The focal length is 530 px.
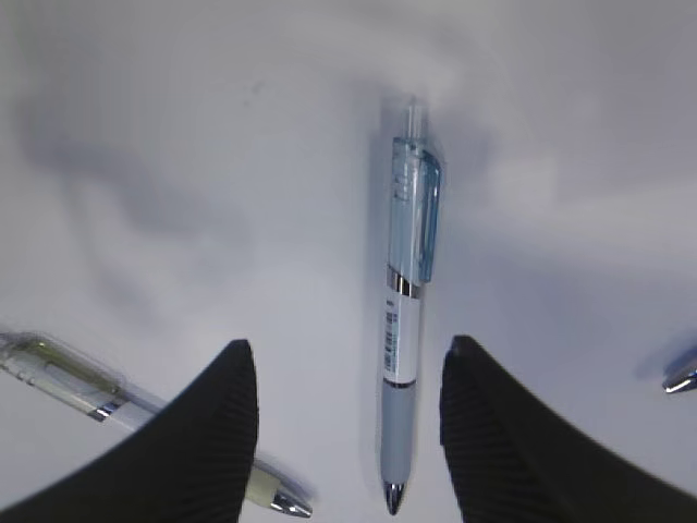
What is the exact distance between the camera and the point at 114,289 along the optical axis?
0.209m

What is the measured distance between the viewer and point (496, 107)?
169mm

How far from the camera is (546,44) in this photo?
0.162 meters

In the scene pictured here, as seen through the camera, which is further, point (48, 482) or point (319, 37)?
point (48, 482)

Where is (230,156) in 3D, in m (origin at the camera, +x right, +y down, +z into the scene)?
(-0.042, -0.029, 0.188)

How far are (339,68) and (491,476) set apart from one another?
0.131 m

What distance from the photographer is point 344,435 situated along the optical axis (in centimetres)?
20.7

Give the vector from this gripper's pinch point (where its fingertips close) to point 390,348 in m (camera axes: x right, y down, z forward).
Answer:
(0.015, 0.012, 0.063)

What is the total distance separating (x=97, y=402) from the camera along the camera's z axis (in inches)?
8.29

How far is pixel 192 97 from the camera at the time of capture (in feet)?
0.607

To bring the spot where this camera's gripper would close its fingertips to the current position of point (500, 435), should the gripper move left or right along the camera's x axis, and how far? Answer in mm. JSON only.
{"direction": "right", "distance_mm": 24}

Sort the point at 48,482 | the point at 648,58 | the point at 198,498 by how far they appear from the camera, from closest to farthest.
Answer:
the point at 198,498 → the point at 648,58 → the point at 48,482

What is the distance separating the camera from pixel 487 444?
8.8 cm

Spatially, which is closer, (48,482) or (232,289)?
(232,289)

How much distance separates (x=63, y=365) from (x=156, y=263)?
5.9 cm

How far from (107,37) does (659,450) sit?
0.239 meters

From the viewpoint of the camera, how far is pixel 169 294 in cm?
20.5

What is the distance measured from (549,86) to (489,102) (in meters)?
0.018

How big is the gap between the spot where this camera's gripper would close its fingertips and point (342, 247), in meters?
0.071

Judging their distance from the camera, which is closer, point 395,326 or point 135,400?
point 395,326

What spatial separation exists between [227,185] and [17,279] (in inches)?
3.91

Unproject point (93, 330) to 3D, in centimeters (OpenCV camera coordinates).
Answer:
(-10.3, 3.6, 21.5)

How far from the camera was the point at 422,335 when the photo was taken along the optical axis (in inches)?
7.56

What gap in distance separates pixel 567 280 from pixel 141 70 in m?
0.162

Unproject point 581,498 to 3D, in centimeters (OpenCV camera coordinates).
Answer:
(2.7, 3.0, 6.3)

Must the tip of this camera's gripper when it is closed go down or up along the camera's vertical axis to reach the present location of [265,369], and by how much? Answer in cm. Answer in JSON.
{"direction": "down", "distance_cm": 2.5}

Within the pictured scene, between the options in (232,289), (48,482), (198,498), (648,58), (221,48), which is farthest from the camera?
(48,482)
